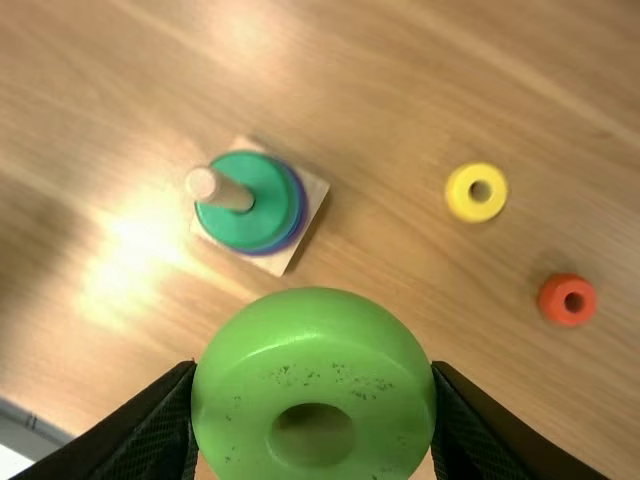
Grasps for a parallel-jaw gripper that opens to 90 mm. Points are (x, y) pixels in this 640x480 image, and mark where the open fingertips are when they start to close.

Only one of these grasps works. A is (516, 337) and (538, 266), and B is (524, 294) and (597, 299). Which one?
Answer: B

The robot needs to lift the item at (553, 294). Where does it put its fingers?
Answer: [[548, 331], [573, 261]]

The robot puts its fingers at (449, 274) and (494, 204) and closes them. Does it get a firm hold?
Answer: No

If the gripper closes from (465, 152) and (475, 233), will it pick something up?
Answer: Yes

